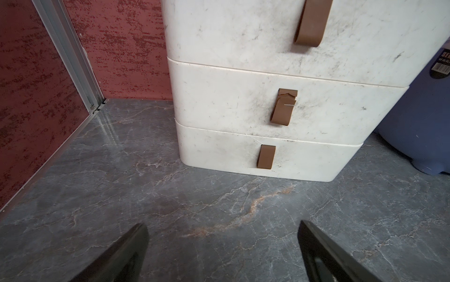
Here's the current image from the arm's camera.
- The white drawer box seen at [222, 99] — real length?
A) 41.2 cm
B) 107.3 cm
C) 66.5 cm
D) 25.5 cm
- D)
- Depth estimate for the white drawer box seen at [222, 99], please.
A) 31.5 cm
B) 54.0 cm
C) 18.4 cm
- C)
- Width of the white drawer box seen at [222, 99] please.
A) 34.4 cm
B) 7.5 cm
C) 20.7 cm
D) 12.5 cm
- B)
